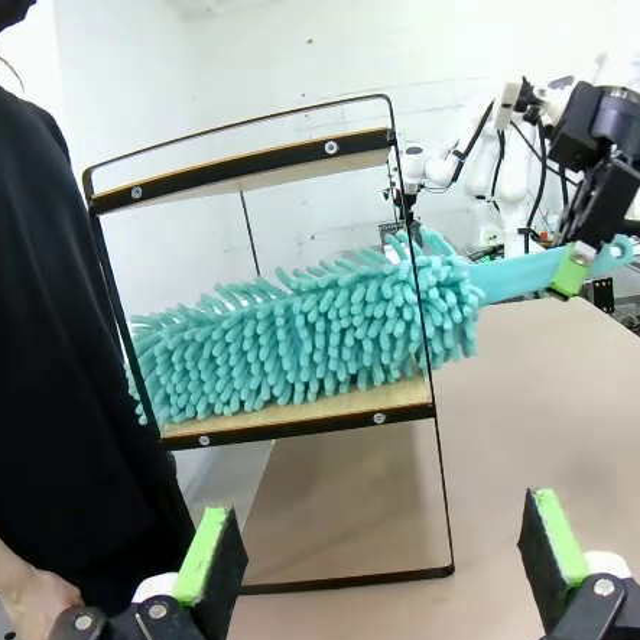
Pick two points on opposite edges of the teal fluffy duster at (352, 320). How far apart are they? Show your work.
Real span ≈ 25.9 cm
Endpoints: (145, 379), (473, 286)
Apparent span = √((473 − 145)² + (379 − 286)²) = 341 px
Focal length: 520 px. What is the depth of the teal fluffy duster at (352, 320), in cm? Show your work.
Depth = focal length × real span ÷ apparent span = 520 × 25.9 ÷ 341 = 39.5 cm
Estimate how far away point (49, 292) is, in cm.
50.9
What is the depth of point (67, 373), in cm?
50.4
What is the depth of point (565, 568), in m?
0.099
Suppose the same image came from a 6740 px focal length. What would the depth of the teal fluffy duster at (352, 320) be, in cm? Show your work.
Depth = focal length × real span ÷ apparent span = 6740 × 25.9 ÷ 341 = 511.9 cm
